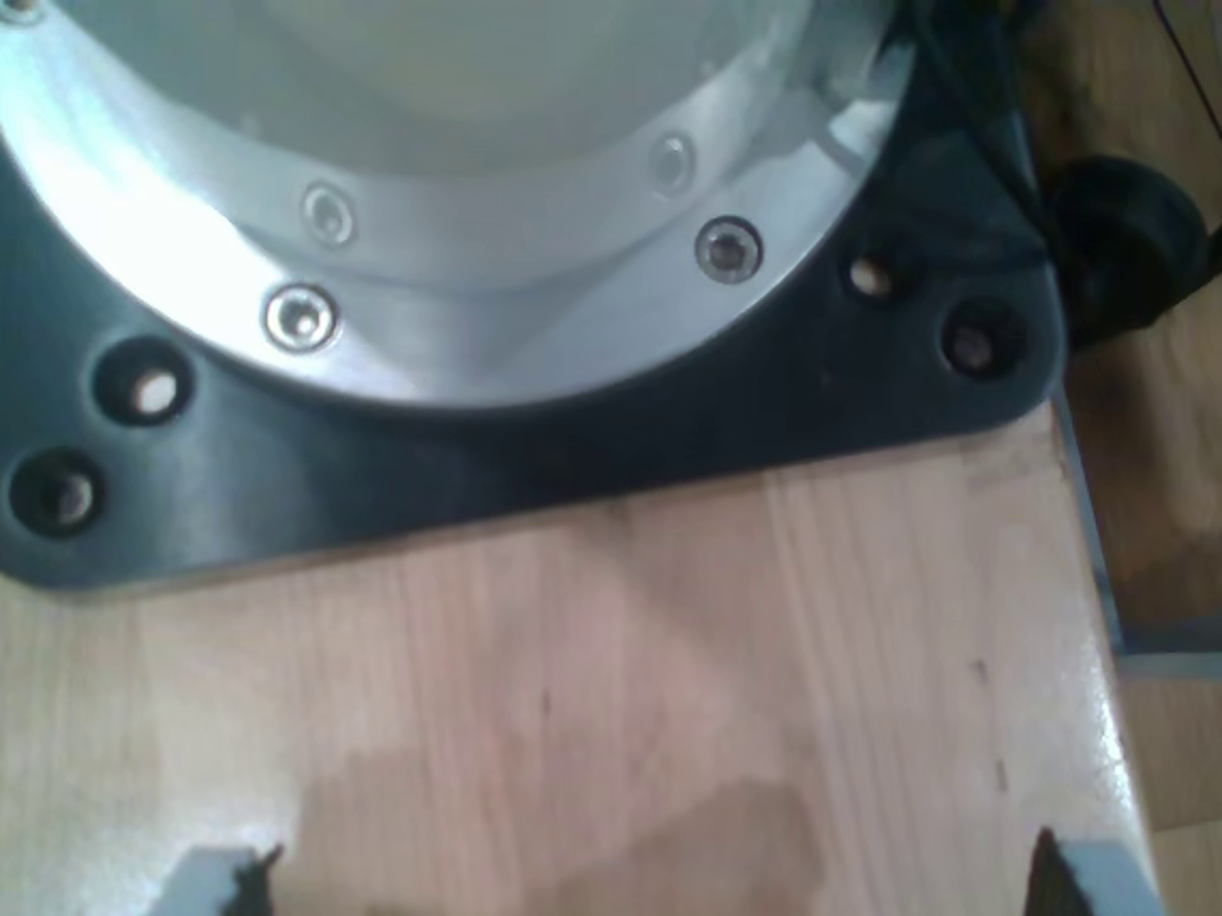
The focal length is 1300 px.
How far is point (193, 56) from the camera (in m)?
0.086
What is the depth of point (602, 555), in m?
0.179
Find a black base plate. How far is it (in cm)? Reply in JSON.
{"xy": [266, 469], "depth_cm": 17.2}
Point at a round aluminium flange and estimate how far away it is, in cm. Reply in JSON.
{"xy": [499, 180], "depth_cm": 10.5}
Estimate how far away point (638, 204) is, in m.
0.118
